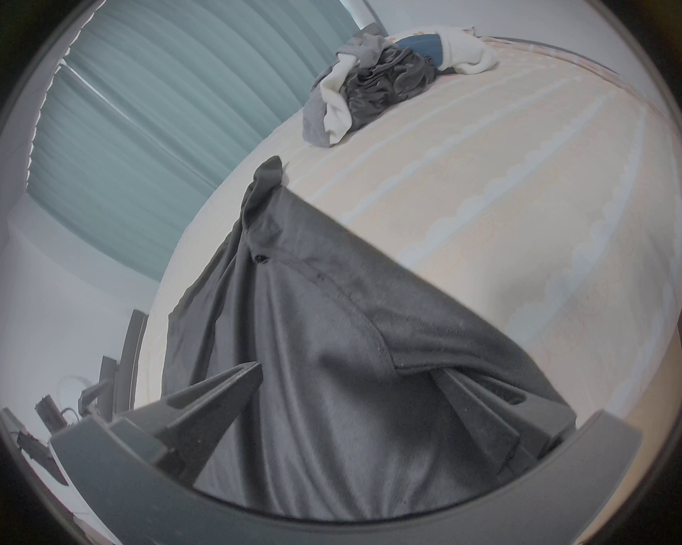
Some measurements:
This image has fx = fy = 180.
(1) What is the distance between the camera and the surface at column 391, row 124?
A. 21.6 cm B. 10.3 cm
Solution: A.
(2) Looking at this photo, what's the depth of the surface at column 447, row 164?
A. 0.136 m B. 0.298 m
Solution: A.
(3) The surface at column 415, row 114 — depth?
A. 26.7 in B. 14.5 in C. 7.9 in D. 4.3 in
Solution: C.
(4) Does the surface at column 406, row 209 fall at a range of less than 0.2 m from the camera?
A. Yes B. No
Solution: A.
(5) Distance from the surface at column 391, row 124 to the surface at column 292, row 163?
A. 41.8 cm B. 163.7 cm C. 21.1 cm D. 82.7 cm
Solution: C.
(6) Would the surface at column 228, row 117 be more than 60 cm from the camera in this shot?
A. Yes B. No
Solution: A.
